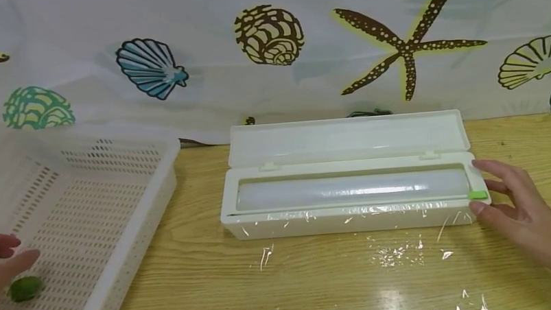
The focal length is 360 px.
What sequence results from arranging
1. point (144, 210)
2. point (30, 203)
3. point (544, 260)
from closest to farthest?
point (544, 260) < point (144, 210) < point (30, 203)

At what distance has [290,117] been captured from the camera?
1.963ft

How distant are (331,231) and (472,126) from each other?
13.27 inches

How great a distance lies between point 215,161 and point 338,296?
314mm

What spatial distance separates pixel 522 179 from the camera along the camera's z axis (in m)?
0.400

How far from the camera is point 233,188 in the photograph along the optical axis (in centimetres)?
49.7

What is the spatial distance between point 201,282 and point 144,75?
323mm

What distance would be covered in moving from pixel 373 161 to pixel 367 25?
0.628ft

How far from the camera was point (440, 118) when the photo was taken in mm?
492

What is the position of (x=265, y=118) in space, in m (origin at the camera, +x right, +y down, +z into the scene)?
(-0.015, -0.067, 0.611)

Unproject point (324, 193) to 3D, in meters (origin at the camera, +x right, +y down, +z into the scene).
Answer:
(0.066, 0.057, 0.476)

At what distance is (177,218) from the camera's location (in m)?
0.571

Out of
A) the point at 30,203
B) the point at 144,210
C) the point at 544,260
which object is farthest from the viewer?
the point at 30,203

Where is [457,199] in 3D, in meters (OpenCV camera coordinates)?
(0.234, 0.063, 0.441)

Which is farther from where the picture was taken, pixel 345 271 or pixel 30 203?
pixel 30 203

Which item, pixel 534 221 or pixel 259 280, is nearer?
pixel 534 221

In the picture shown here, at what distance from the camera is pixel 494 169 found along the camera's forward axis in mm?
419

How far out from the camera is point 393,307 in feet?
1.437

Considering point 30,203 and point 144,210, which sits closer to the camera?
point 144,210

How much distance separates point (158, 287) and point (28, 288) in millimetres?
165

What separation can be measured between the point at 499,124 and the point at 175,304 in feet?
1.934

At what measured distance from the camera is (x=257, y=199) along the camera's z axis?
49.2 cm

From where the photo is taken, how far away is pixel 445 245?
1.539 ft
